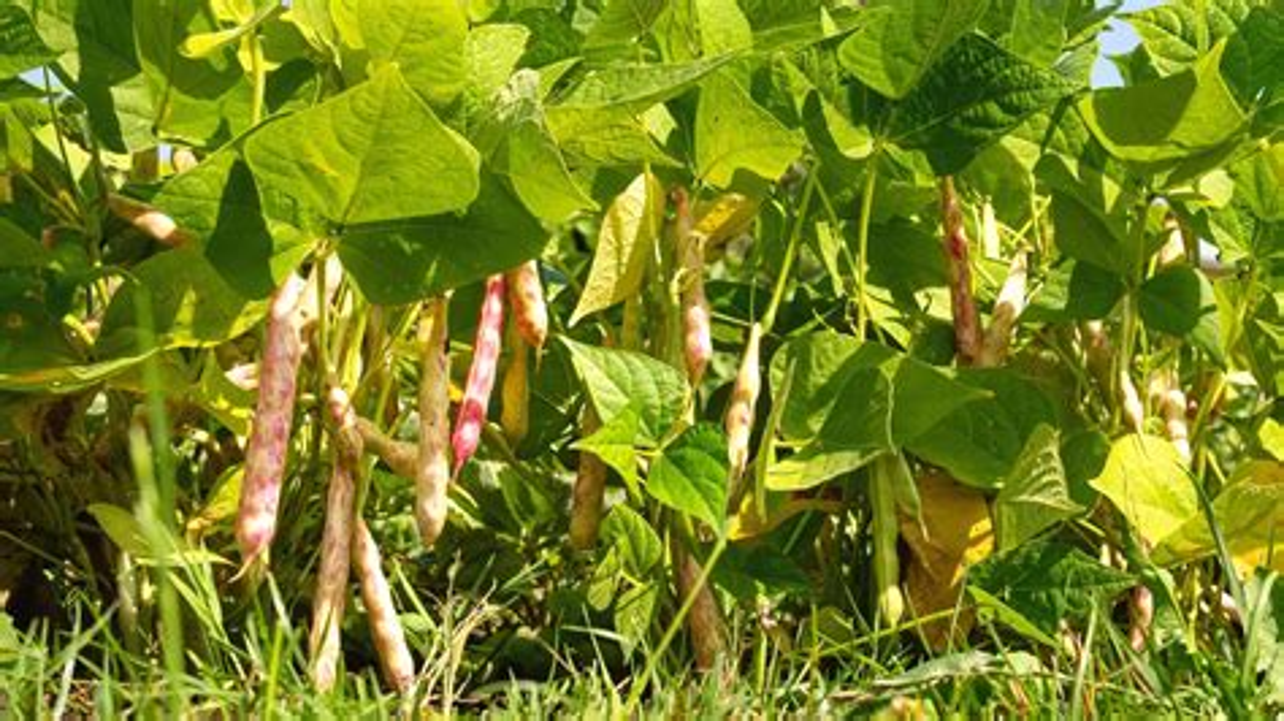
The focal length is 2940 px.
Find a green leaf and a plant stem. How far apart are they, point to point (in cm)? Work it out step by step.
Green leaf: at (367, 155), depth ≈ 126.6 cm
Plant stem: at (865, 245), depth ≈ 151.2 cm
Gap across the image ≈ 23.5 cm
Depth gap = 151.2 - 126.6 = 24.6 cm
Distance = √(gap across the image² + depth gap²) = √(23.5² + 24.6²) = 34.0 cm
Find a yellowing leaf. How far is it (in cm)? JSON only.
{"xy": [944, 551], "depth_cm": 154.2}
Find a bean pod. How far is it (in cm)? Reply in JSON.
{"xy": [334, 546], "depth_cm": 135.3}
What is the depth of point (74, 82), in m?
1.451
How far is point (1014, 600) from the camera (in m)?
1.478
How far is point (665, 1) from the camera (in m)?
1.452
